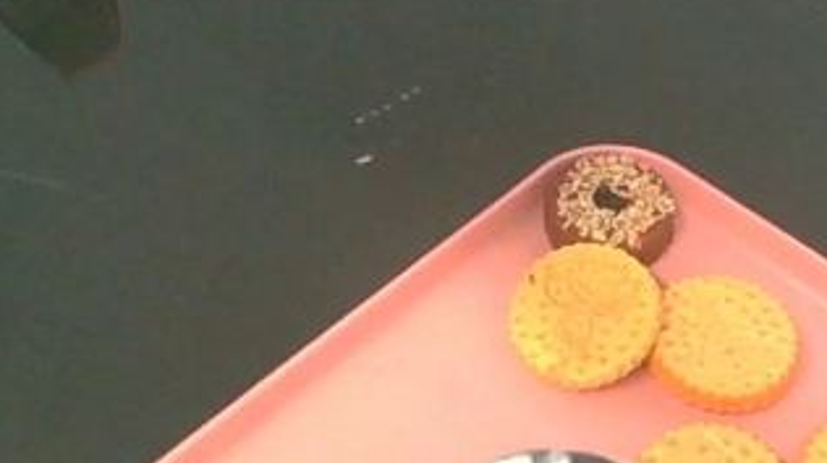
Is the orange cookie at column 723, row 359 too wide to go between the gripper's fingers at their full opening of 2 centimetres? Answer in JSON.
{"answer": true}
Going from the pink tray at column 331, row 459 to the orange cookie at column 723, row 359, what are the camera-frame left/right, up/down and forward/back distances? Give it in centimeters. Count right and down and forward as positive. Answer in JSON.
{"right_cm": 11.5, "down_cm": -2.3, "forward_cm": 2.2}
